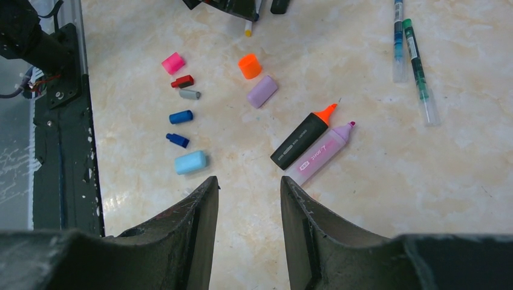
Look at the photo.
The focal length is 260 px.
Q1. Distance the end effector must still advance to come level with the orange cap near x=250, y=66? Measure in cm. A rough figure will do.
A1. ~22 centimeters

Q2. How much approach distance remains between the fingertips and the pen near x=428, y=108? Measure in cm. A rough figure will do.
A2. ~13 centimeters

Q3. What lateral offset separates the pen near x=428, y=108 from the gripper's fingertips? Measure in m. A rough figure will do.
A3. right 0.19 meters

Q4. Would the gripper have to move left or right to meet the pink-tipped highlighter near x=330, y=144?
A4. right

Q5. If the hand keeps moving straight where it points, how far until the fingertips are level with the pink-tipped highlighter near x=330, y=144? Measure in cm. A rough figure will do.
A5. ~11 centimeters

